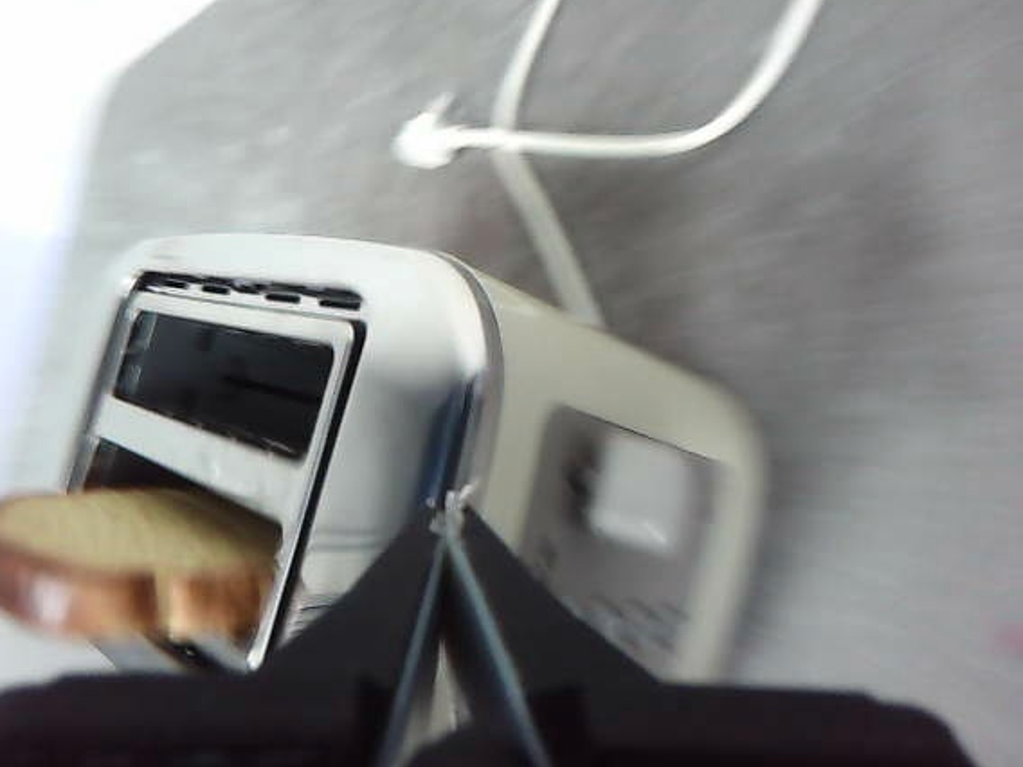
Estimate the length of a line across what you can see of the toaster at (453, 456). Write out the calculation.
Physical span ≈ 27.1 cm
Edges: (77, 448), (761, 463)
Span in the image = √((761 − 77)² + (463 − 448)²) = 684 px
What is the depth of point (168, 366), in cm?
32.3
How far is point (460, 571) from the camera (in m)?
0.107
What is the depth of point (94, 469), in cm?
32.6
